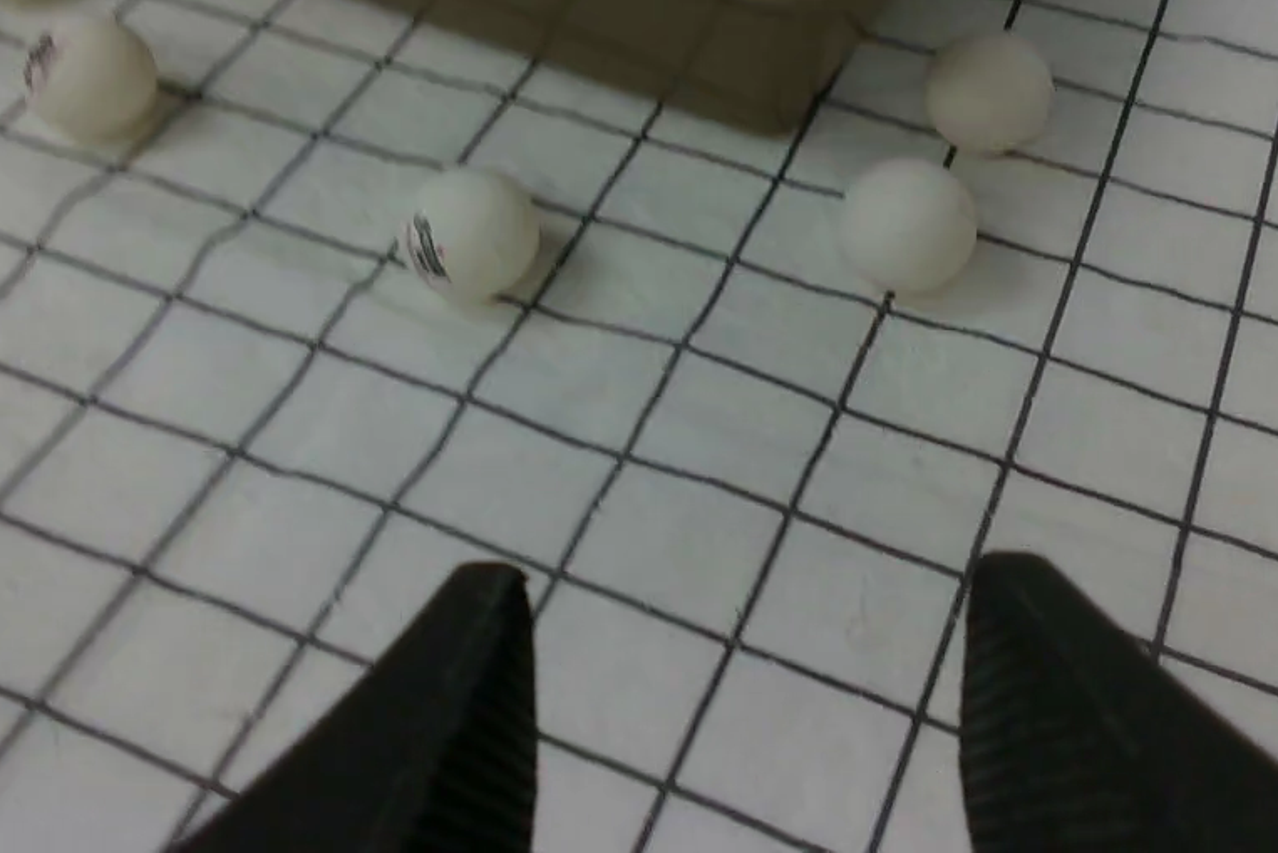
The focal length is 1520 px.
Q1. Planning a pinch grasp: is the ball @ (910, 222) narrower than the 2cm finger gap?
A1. nope

